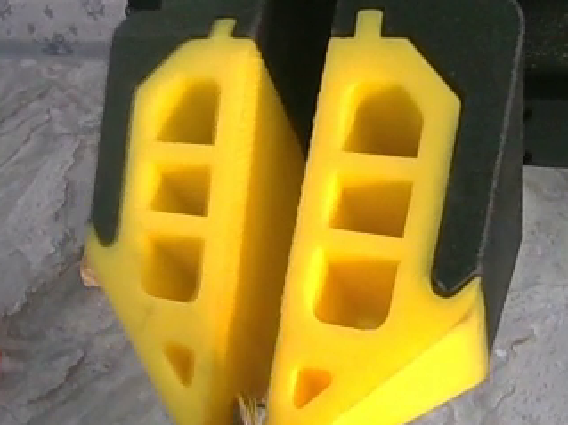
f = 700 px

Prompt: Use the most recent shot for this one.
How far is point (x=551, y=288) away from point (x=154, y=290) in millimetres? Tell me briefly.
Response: ~332 mm

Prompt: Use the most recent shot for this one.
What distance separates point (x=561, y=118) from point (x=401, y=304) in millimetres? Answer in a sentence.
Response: They're about 64 mm apart.

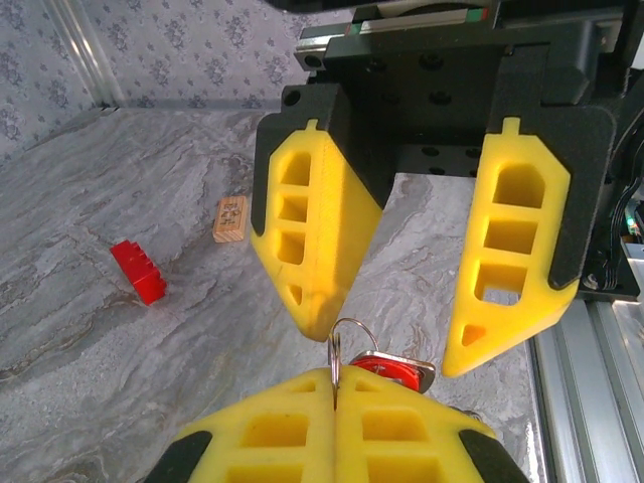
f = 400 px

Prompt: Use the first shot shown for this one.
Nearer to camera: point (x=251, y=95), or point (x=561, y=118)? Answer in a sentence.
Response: That would be point (x=251, y=95).

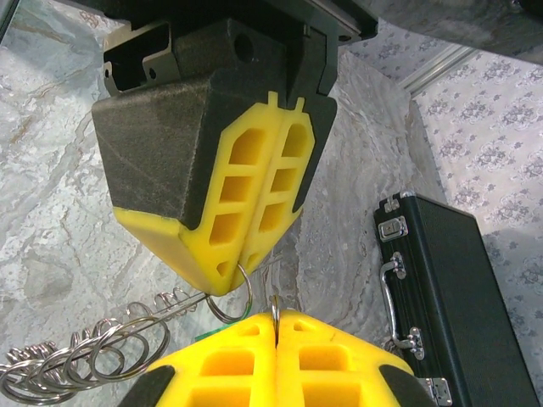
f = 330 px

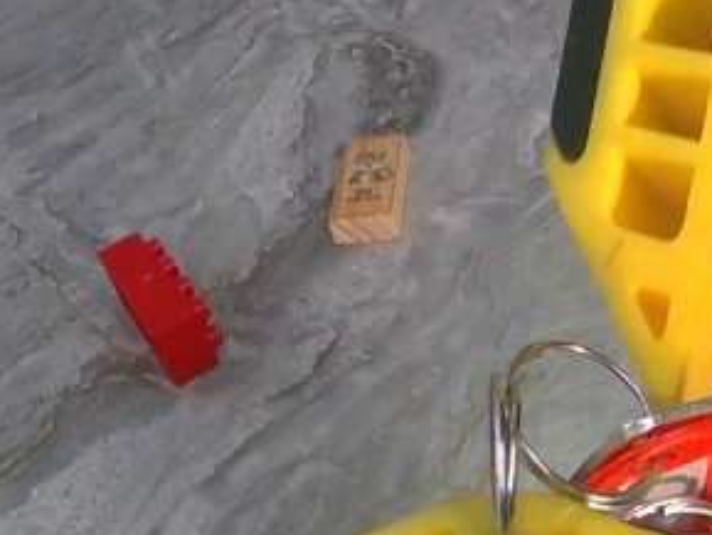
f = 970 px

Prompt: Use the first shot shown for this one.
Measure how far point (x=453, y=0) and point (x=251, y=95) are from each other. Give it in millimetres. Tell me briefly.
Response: Best guess: 31 mm.

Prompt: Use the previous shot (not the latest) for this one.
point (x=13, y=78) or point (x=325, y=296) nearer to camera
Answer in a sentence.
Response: Pretty sure it's point (x=13, y=78).

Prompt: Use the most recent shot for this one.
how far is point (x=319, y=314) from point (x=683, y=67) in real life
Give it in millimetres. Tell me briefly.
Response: Close to 305 mm.

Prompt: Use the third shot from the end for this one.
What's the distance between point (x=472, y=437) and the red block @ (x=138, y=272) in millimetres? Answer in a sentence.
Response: That's roughly 346 mm.

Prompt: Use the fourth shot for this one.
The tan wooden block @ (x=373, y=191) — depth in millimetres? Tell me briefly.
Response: About 440 mm.

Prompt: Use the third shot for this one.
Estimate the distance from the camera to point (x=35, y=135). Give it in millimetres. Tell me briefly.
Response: Approximately 261 mm.

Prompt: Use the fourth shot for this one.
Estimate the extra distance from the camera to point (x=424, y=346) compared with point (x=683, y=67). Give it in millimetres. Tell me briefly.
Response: 271 mm behind.

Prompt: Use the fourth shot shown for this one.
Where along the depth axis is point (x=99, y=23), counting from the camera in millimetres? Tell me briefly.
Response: Depth: 651 mm.

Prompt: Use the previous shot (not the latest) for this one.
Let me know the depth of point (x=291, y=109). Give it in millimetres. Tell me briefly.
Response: 89 mm, roughly.

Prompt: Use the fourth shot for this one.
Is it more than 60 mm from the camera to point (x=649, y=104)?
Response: Yep.

